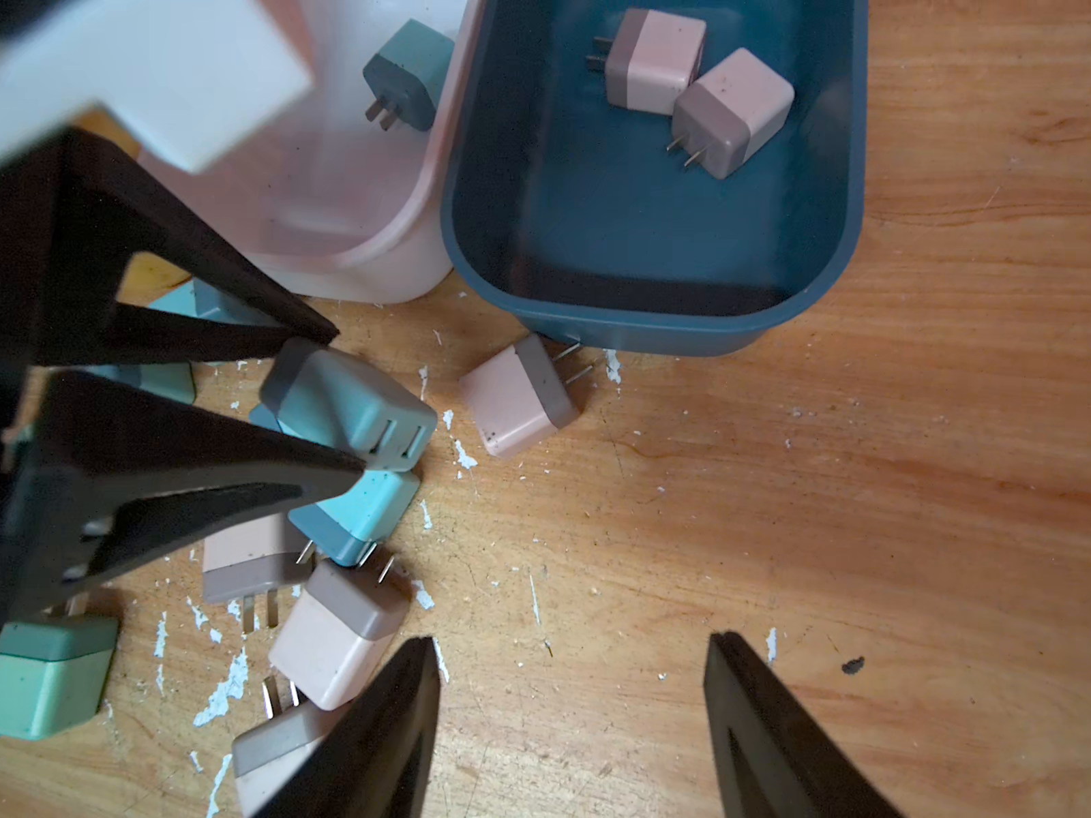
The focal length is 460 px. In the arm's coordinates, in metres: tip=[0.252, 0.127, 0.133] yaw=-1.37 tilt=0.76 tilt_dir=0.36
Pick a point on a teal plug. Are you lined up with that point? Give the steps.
Teal plug: pixel (50, 662)
Where the gripper would land if lowered vertically: (613, 596)
Gap right in the image ≈ -0.263 m
Gap up in the image ≈ -0.030 m
Image right, in the arm's axes = (cos(yaw), sin(yaw)) = (cos(-1.37), sin(-1.37)) = (0.199, -0.980)
Image up, in the arm's axes = (-sin(yaw), cos(yaw)) = (0.980, 0.199)
Move = gap right * image right + gap up * image up = -0.263 * (0.199, -0.980) + (-0.030) * (0.980, 0.199) = (-0.082, 0.252) m
New position = tip + move = (0.252, 0.127) + (-0.082, 0.252) = (0.170, 0.379) m
Length of the move = sqrt((-0.082)^2 + 0.252^2) = 0.265 m
Lined up (within 0.02 m)? 0.265 >= 0.02, so no
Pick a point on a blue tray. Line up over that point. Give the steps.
Blue tray: pixel (628, 253)
Where the gripper would land if lowered vertically: (613, 596)
Gap right in the image ≈ 0.013 m
Gap up in the image ≈ 0.162 m
Image right, in the arm's axes = (cos(yaw), sin(yaw)) = (cos(-1.37), sin(-1.37)) = (0.199, -0.980)
Image up, in the arm's axes = (-sin(yaw), cos(yaw)) = (0.980, 0.199)
Move = gap right * image right + gap up * image up = 0.013 * (0.199, -0.980) + 0.162 * (0.980, 0.199) = (0.161, 0.019) m
New position = tip + move = (0.252, 0.127) + (0.161, 0.019) = (0.413, 0.146) m
Length of the move = sqrt(0.161^2 + 0.019^2) = 0.162 m
Already lined up (within 0.02 m)? 0.162 >= 0.02, so no
